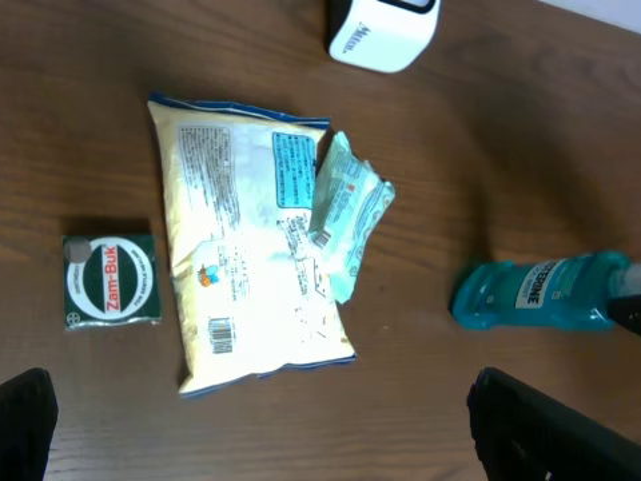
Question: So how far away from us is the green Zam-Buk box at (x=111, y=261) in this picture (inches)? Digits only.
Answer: 11.6

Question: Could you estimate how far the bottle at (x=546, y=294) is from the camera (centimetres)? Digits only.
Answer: 33.3

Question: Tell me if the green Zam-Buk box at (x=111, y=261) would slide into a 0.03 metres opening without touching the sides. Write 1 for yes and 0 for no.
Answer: 0

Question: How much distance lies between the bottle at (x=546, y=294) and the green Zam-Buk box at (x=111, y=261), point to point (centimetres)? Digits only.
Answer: 32.6

